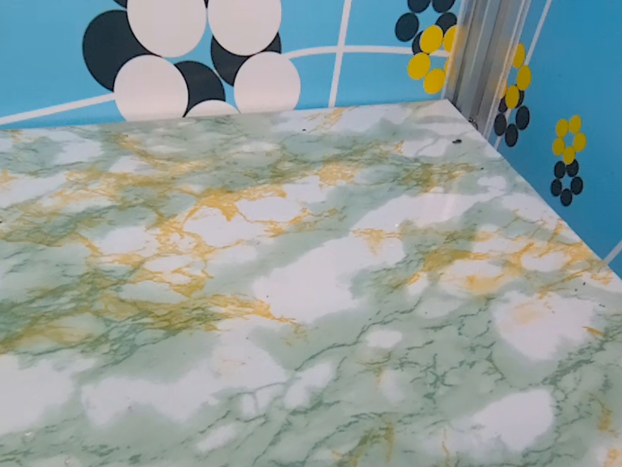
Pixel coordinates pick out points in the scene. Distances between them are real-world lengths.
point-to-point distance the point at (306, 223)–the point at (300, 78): 18.0 centimeters
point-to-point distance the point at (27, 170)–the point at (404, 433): 27.1 centimeters
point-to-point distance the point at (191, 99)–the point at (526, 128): 26.7 centimeters
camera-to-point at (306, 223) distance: 31.7 centimeters
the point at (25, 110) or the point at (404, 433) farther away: the point at (25, 110)
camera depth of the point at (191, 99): 44.4 centimeters
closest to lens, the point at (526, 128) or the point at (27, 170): the point at (27, 170)
